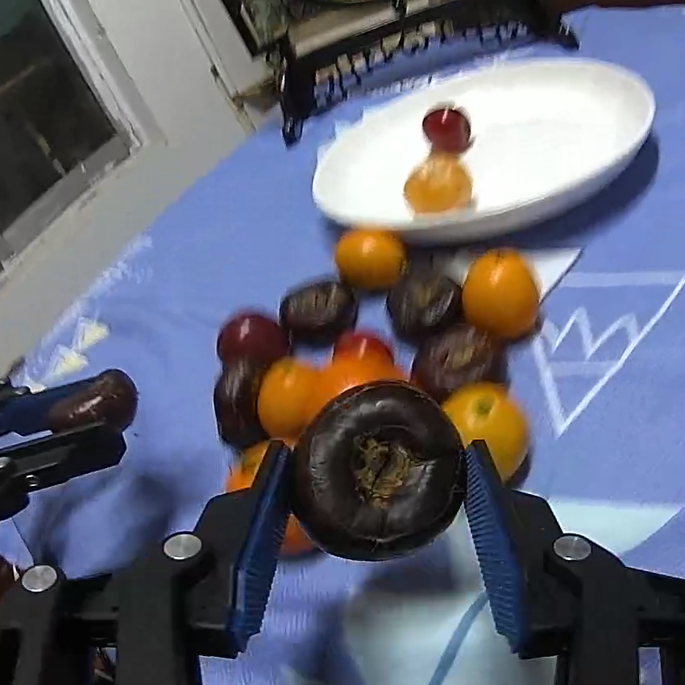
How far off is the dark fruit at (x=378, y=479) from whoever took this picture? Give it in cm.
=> 11.2 cm
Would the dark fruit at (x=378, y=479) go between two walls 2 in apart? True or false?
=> true
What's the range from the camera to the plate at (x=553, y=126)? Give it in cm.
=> 35.1 cm
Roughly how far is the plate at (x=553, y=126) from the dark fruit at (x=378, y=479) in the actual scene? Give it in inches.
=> 13.2 in
